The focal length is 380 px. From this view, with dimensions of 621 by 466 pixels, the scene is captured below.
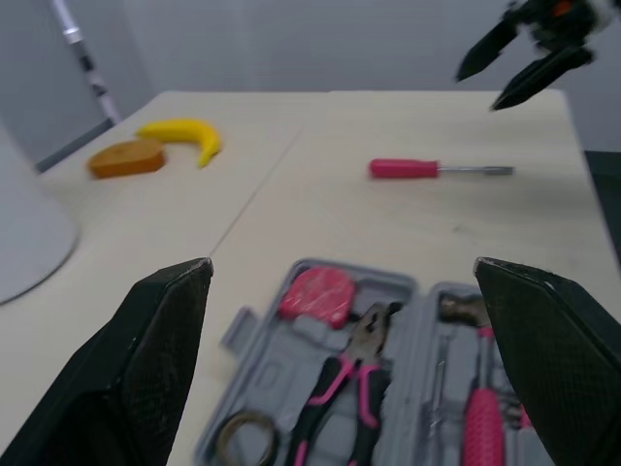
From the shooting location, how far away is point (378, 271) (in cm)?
34.1

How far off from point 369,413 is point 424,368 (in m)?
0.050

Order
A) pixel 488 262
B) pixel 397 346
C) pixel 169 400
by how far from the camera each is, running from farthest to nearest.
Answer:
pixel 397 346, pixel 488 262, pixel 169 400

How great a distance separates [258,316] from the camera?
337 mm

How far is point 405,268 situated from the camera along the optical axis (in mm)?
359

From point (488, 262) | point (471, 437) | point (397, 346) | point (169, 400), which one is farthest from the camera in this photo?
point (397, 346)

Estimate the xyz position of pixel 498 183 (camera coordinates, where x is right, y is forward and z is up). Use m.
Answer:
(0.214, 0.440, 0.059)

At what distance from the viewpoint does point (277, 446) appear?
24.7cm

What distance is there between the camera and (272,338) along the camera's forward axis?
30.9 cm

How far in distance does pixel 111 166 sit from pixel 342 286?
1.433ft

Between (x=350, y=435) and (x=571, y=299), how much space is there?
0.708 feet

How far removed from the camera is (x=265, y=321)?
1.034 feet

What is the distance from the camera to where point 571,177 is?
432mm

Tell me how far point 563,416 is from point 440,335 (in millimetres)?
233

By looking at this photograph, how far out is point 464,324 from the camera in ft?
0.973

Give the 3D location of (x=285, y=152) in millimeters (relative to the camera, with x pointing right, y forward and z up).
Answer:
(-40, 564, 120)

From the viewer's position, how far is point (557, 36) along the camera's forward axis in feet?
1.066

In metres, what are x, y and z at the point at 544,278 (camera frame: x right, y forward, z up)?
(0.046, 0.076, -0.009)

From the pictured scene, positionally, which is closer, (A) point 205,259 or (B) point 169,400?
(B) point 169,400

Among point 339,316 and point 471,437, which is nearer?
point 471,437

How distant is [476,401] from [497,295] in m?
0.195

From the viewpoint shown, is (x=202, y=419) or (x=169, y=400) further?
(x=202, y=419)

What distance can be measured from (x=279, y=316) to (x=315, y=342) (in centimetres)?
4.1
